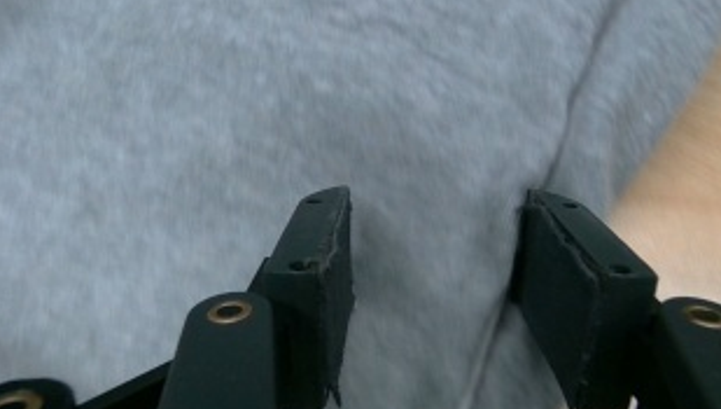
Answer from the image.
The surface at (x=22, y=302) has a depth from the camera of 10.2cm.
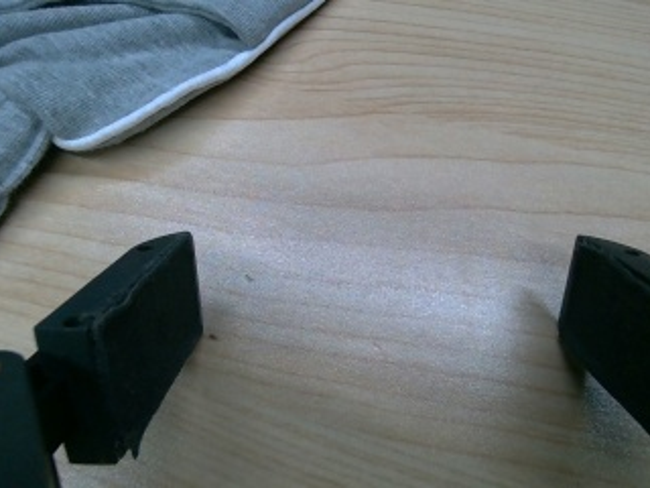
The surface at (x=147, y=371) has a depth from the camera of 7.1cm.
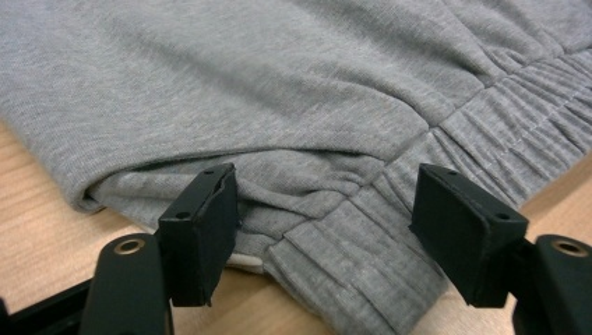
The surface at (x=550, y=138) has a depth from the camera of 11.5cm.
